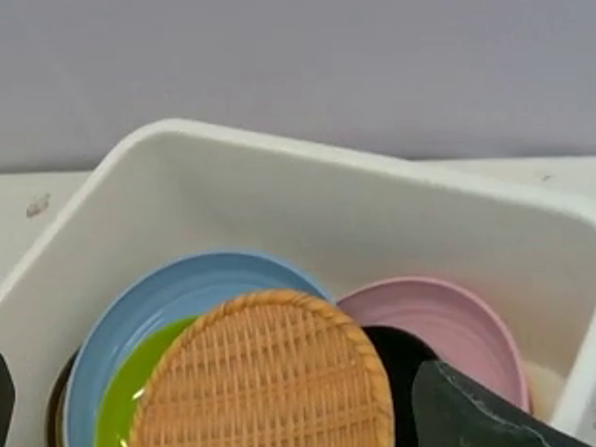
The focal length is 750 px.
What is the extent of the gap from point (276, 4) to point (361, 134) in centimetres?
14.3

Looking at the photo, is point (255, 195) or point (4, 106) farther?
point (4, 106)

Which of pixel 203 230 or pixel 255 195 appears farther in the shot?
pixel 203 230

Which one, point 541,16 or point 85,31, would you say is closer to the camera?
point 541,16

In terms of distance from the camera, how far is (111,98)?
0.72 m

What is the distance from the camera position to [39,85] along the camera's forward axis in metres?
0.73

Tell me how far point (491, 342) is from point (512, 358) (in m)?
0.03

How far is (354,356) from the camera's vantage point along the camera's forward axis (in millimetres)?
405

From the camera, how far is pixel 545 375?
472 millimetres

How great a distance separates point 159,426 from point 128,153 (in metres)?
0.19

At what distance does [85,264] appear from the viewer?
0.52 metres

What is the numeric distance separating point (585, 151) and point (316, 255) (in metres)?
0.25

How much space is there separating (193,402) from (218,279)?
85 mm

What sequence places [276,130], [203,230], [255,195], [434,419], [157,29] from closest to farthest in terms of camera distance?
[434,419], [255,195], [203,230], [157,29], [276,130]

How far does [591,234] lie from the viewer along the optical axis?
14.66 inches

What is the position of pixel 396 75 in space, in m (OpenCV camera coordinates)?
(0.077, -0.117, 0.617)

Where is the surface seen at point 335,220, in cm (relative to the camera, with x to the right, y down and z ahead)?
(2.4, -0.1, 49.6)

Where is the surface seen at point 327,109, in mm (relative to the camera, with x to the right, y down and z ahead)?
(24, -97, 664)

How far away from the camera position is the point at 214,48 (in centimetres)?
64.0

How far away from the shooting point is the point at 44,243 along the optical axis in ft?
1.61

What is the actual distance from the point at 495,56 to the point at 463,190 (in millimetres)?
206

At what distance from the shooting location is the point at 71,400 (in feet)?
1.56

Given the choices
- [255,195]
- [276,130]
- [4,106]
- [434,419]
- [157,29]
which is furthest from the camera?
[4,106]
